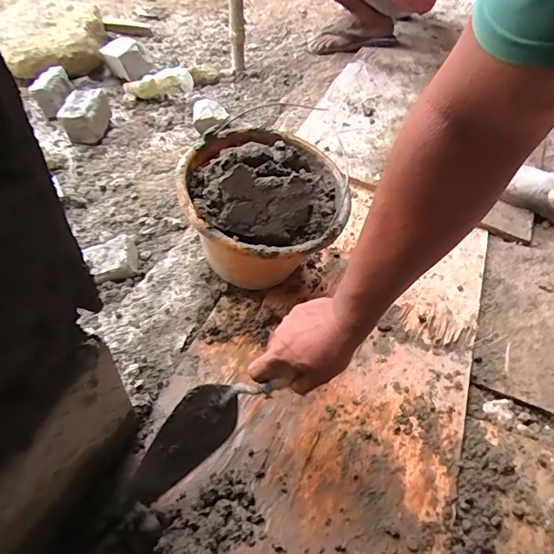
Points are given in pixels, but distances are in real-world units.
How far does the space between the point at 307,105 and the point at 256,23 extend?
519mm

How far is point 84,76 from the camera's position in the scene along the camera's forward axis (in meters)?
1.182

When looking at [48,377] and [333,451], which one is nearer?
[48,377]

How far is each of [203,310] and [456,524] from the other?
43.5 centimetres

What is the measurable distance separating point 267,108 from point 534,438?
2.870 feet

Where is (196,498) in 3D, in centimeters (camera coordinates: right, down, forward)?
(-9.2, 25.3, 51.7)

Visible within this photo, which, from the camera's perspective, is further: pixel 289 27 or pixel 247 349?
pixel 289 27

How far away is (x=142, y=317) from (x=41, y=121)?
2.285ft

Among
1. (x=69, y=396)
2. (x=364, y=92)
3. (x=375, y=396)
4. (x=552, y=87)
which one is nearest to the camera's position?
(x=552, y=87)

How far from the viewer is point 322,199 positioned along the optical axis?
2.202 ft

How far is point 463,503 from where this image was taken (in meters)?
0.547

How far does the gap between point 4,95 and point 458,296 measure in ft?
2.229

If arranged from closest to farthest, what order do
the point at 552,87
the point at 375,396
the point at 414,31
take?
the point at 552,87
the point at 375,396
the point at 414,31

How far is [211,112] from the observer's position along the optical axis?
1.047 meters

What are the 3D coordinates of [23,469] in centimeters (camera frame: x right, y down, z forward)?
(-21.5, 16.3, 38.2)

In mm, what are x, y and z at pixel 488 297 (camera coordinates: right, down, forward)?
(353, 34, 755)

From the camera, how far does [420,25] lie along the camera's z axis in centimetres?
128.8

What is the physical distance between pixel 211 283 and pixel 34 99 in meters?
0.724

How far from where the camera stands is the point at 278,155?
63.6 centimetres

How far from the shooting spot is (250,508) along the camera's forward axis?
0.517 m

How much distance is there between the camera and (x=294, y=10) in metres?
1.450

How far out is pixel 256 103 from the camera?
1123 mm

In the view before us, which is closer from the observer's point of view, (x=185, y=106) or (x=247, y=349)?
(x=247, y=349)
